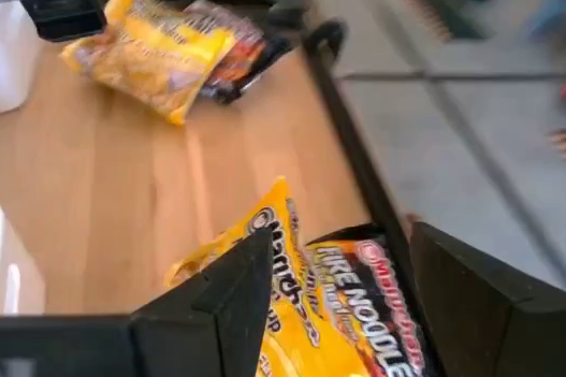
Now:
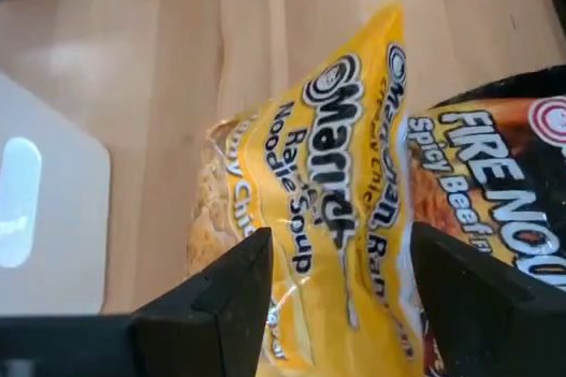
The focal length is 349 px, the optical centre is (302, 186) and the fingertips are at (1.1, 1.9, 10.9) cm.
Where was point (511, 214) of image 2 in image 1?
[356, 301]
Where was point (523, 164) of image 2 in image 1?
[358, 275]
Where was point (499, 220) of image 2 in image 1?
[352, 305]
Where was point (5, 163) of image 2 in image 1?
[8, 280]
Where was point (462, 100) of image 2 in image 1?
[324, 240]
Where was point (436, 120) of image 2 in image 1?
[314, 251]
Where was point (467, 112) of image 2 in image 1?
[328, 247]
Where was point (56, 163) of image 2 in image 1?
[25, 284]
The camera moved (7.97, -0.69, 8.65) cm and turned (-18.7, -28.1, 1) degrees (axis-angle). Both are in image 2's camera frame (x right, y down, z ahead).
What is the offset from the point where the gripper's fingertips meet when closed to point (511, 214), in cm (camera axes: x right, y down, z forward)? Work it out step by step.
Same point in image 1: (356, 301)
Lens distortion: small
Corrected for the turn = (356, 301) rotated by (18.7, 28.1, -1) degrees = (557, 190)
Parallax in x = 557 - 511 = 46 px
Pixels from centre = 557 - 302 = 255 px
Depth = (focal length · move right - pixels from centre · move ahead) / parallax = (349 · 7.97 - 255 · 8.65) / 46 = (2781.53 - 2205.75) / 46 = 575.78 / 46 = 12.5 cm
Right of the camera = (x - centre x) · depth / focal length = (511 - 302) · 12.5 / 349 = 7.5 cm
Down from the camera = (y - centre y) · depth / focal length = (214 - 186) · 12.5 / 349 = 1.0 cm
Offset = (right, down, depth) - fingertips = (7.5, 1.0, 12.5) - (1.1, 1.9, 10.9) = (6.4, -0.9, 1.6) cm
Would closing now pinch that exact spot? no
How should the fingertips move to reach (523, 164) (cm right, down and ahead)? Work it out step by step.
Same point in image 1: (358, 275)
Lens distortion: small
Corrected for the turn = (358, 275) rotated by (18.7, 28.1, -1) degrees = (564, 161)
Parallax in x = 564 - 523 = 41 px
Pixels from centre = 564 - 302 = 262 px
Depth = (focal length · move right - pixels from centre · move ahead) / parallax = (349 · 7.97 - 262 · 8.65) / 41 = (2781.53 - 2266.3) / 41 = 515.23 / 41 = 12.6 cm
Right of the camera ≈ 8.1 cm
Down from the camera ≈ -0.8 cm
Offset = (right, down, depth) - fingertips = (8.1, -0.8, 12.6) - (1.1, 1.9, 10.9) = (7.0, -2.7, 1.7) cm
Would closing now pinch that exact spot? no
